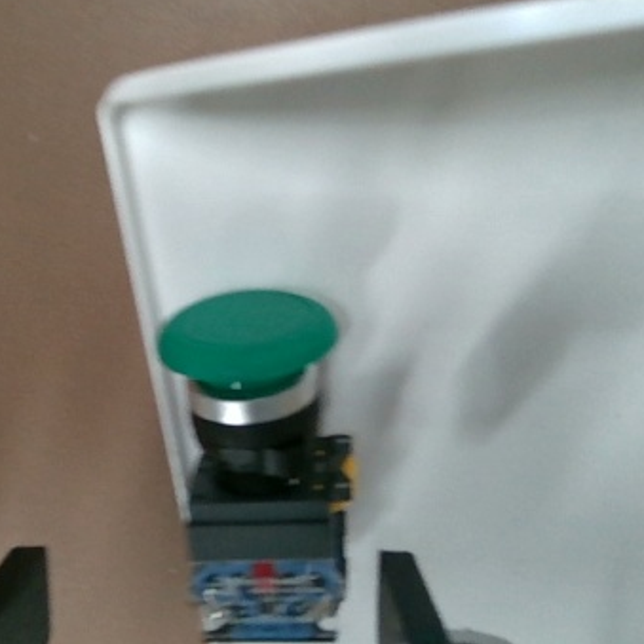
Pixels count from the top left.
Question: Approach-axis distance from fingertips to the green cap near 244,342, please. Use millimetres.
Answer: 10 mm forward.

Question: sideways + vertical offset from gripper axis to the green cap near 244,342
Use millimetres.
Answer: 6 mm right, 53 mm up.

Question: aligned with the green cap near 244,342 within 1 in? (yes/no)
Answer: No.

